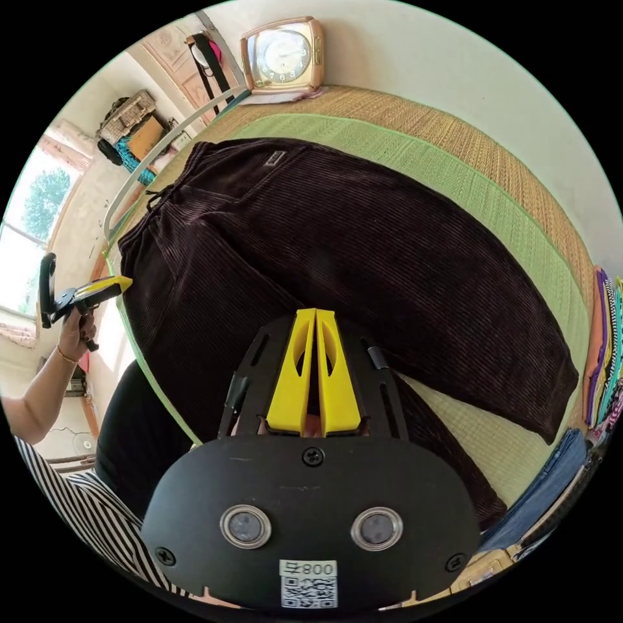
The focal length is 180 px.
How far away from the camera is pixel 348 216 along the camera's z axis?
0.213 metres

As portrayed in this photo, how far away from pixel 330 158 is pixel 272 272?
220 millimetres

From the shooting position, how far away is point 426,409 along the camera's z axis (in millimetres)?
165

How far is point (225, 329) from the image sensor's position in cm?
21.6

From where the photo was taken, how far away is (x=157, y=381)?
8.67 inches

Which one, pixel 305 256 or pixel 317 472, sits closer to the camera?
pixel 317 472

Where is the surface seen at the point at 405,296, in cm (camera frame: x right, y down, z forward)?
(10.4, -2.3, 18.7)

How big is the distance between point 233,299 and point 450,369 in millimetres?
274

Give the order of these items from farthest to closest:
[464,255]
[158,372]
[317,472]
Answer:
[158,372] → [464,255] → [317,472]

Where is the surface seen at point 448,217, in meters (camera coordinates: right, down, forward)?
(0.187, -0.138, 0.185)

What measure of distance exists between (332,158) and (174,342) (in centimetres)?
38.5

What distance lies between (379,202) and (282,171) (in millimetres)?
170

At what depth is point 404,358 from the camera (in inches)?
7.10

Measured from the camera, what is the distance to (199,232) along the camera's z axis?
233 mm

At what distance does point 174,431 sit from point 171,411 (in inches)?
3.65

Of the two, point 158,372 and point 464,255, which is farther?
point 158,372

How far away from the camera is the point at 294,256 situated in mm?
219

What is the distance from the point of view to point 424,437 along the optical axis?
0.514ft

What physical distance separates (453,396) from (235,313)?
0.283m

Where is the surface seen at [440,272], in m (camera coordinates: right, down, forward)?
(0.152, -0.053, 0.182)

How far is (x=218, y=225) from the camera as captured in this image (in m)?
0.233

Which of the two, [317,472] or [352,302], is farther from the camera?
[352,302]

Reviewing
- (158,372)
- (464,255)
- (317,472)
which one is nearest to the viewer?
(317,472)
